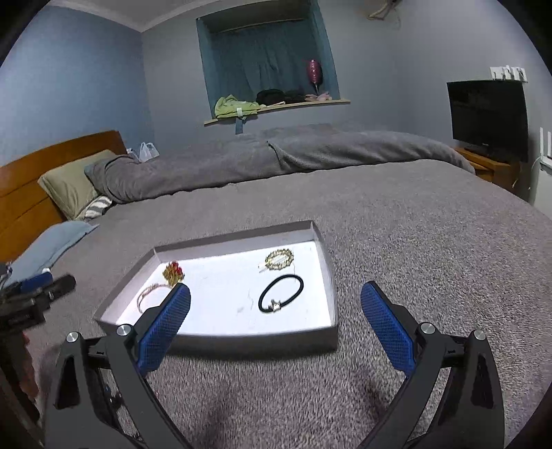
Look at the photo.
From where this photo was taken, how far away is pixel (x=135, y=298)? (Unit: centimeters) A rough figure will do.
I'd estimate 27 centimeters.

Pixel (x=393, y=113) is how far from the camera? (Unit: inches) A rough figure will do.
75 inches from the camera.

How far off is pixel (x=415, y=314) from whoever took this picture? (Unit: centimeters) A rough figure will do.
I'd estimate 16 centimeters.

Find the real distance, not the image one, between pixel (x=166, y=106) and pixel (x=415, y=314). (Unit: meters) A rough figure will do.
Roughly 2.76 meters.

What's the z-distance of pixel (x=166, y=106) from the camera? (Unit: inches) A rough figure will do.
Roughly 79 inches.

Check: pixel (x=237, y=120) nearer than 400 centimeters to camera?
yes

